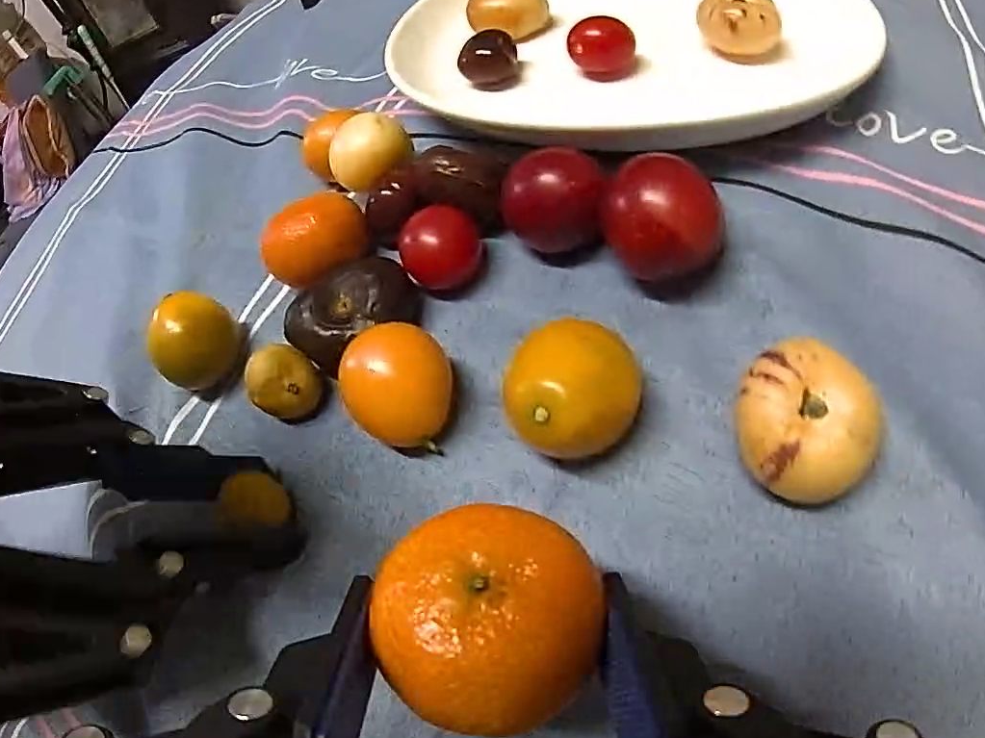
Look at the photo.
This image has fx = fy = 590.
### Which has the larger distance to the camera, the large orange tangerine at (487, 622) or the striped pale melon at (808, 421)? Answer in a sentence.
As for the large orange tangerine at (487, 622) and the striped pale melon at (808, 421), the farther away is the striped pale melon.

